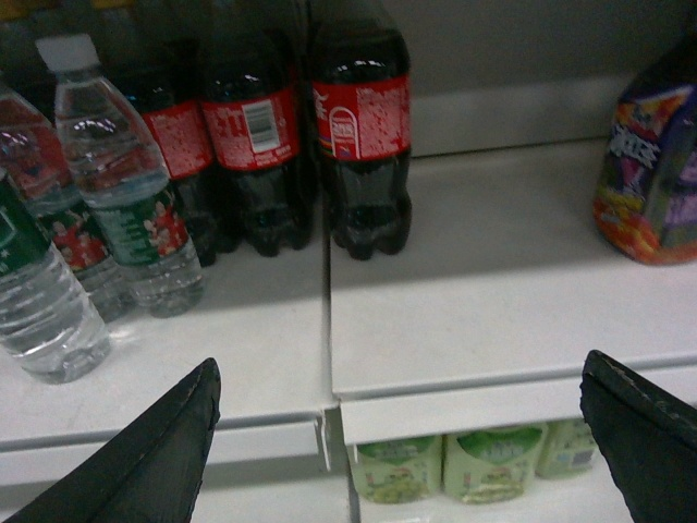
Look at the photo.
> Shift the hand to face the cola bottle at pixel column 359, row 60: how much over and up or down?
The alignment correction needed for the cola bottle at pixel column 359, row 60 in the gripper frame is 0.011 meters left and 0.045 meters up.
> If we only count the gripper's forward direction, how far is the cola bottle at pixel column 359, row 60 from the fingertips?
The approach depth from the fingertips to the cola bottle at pixel column 359, row 60 is about 0.276 meters.
